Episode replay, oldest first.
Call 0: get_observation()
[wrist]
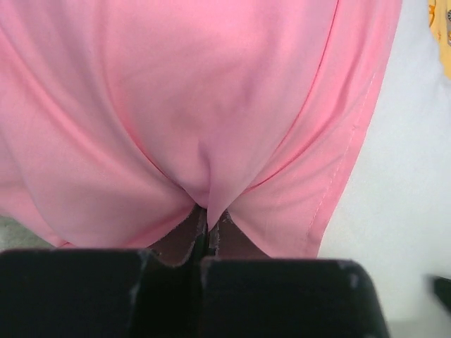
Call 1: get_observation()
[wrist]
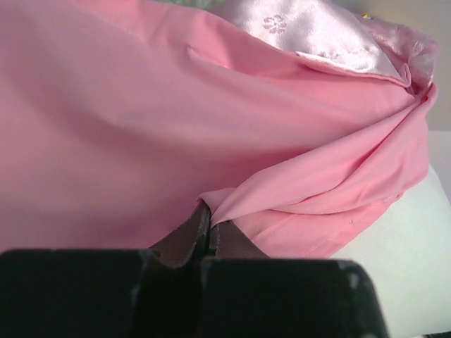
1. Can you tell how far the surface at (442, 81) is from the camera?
62 cm
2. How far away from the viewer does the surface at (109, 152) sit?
19 cm
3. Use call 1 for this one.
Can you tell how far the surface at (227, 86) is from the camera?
20 cm
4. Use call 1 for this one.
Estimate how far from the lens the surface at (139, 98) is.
19 cm
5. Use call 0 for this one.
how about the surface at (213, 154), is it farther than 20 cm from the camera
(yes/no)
No
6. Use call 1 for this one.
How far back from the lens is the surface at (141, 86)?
19 cm
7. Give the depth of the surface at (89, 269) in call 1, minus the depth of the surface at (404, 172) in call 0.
-14 cm
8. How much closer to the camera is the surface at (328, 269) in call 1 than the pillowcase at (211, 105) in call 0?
12 cm
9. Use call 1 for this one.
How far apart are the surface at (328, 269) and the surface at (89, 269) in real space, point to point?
3 cm
